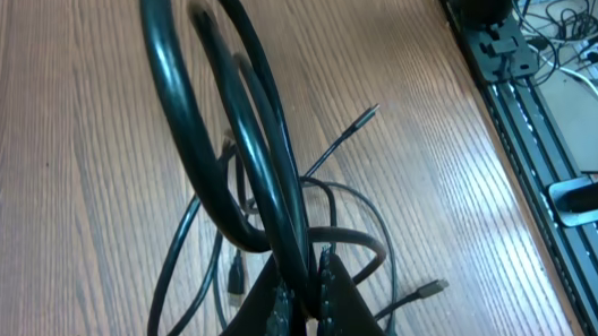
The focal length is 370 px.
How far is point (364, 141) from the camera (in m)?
0.427
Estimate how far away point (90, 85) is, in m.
0.453
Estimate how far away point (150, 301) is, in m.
0.369
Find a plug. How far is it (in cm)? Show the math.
Location: (237, 273)
Endpoints: (235, 256), (235, 306)
Size in pixels = 306 − 256 = 50 px
Physical size ≈ 4.8 cm
Distance from the camera = focal length × physical size / size in pixels = 370 × 4.8 / 50 = 35.5 cm
